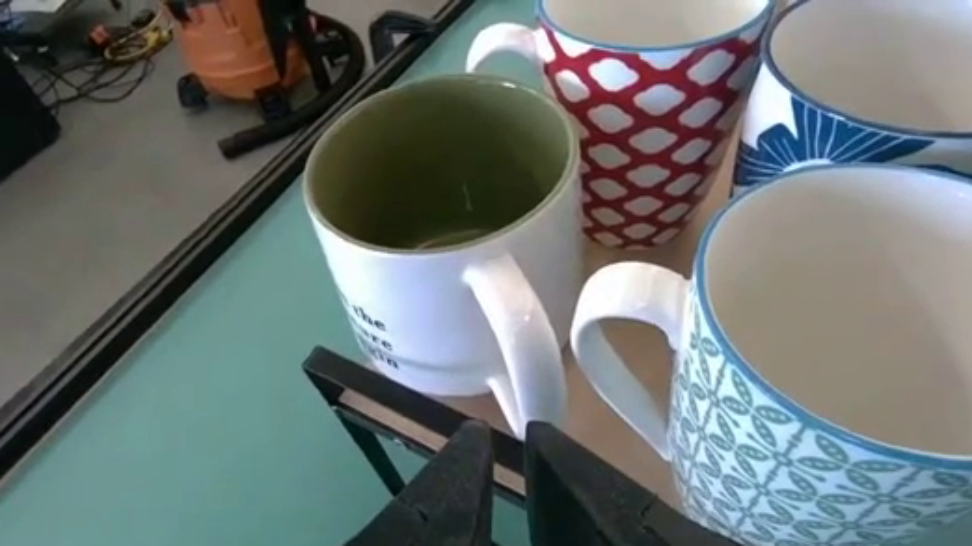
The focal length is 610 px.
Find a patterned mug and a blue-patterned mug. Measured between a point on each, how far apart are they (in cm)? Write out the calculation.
Patterned mug: at (647, 64), depth ≈ 19.3 cm
Blue-patterned mug: at (850, 323), depth ≈ 16.6 cm
Difference across the image ≈ 9.7 cm
Depth difference = 19.3 - 16.6 = 2.7 cm
Distance = sqrt(difference across the image^2 + depth difference^2) = sqrt(9.7^2 + 2.7^2) = 10.1 cm
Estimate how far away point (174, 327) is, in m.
0.501
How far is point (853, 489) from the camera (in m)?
0.123
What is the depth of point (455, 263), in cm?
18.2
